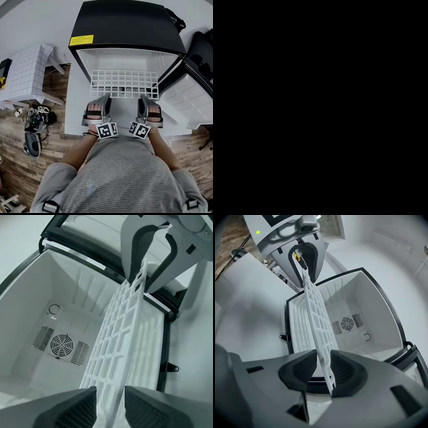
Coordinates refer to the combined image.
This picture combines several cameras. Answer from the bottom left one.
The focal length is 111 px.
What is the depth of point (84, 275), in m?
0.30
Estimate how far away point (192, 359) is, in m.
0.24
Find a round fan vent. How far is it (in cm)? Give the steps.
Position in the image: (62, 345)
Opposite edges: (51, 349), (72, 341)
Span in the image = sqrt((72 - 51)^2 + (349 - 341)^2) = 22 px
True span: about 8.0 cm
Depth = focal length * true span / span in the image = 111 * 8.0 / 22 = 40.4 cm
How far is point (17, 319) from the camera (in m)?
0.24
